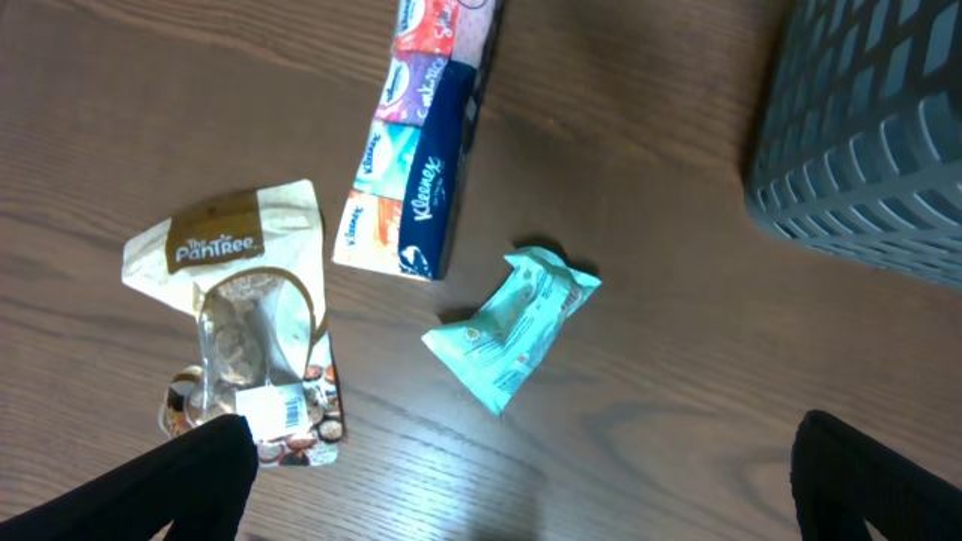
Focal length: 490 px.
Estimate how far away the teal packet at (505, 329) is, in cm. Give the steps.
True span ≈ 11.7 cm
Edge pixels: (458, 378), (569, 266)
Span in the image = √((569 - 458)² + (378 - 266)²) = 158 px
Distance from the camera = focal length · true span / span in the image = 490 · 11.7 / 158 = 36.3 cm
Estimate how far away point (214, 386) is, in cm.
35.0
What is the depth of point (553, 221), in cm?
39.4
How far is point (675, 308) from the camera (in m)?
0.386
